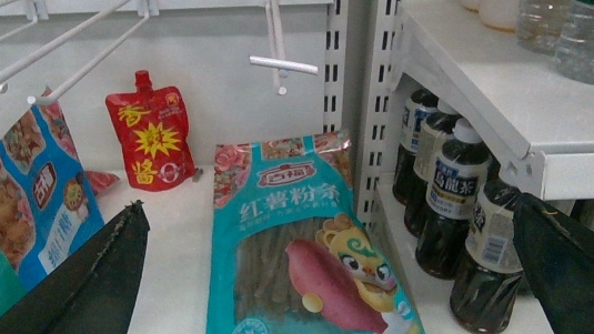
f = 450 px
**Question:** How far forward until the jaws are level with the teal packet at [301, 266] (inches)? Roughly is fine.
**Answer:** 9 in

